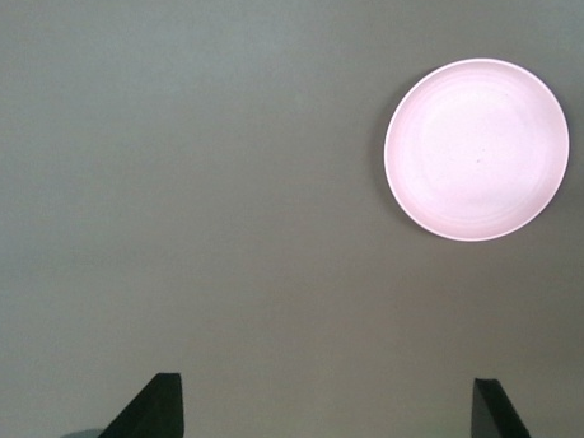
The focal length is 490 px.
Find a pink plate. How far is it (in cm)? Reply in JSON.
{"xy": [479, 150], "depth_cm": 55.3}
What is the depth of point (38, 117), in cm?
57.6
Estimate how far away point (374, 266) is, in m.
0.61
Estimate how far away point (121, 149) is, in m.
0.58
